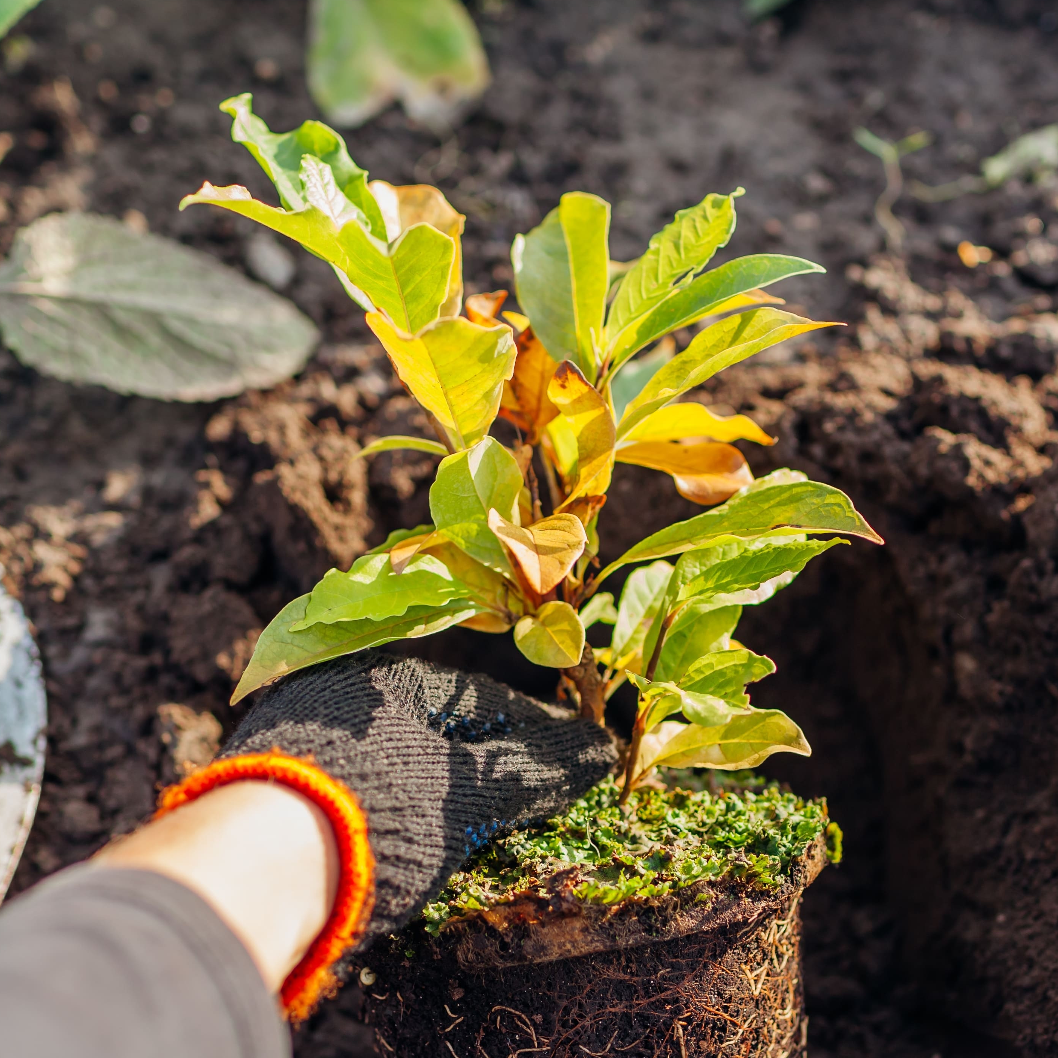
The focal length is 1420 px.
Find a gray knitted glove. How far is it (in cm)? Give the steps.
Position in the image: (428, 759)
Endpoints: (241, 725), (585, 789)
Size in pixels = √((585 - 241)² + (789 - 725)²) = 350 px
Physical size ≈ 11.3 cm
Depth = focal length × physical size / size in pixels = 1420 × 11.3 / 350 = 45.8 cm
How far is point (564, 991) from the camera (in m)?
0.46
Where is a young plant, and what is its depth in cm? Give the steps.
Position in the image: (559, 448)
Endpoints: (247, 98), (770, 753)
Size in pixels = √((770 - 247)² + (753 - 98)²) = 838 px
Physical size ≈ 27.7 cm
Depth = focal length × physical size / size in pixels = 1420 × 27.7 / 838 = 46.9 cm
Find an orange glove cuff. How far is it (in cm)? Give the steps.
Position in the image: (345, 842)
Endpoints: (262, 755), (332, 993)
Size in pixels = √((332 - 262)² + (993 - 755)²) = 248 px
Physical size ≈ 7.0 cm
Depth = focal length × physical size / size in pixels = 1420 × 7.0 / 248 = 40.1 cm
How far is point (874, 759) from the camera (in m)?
0.69
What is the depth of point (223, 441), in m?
0.68
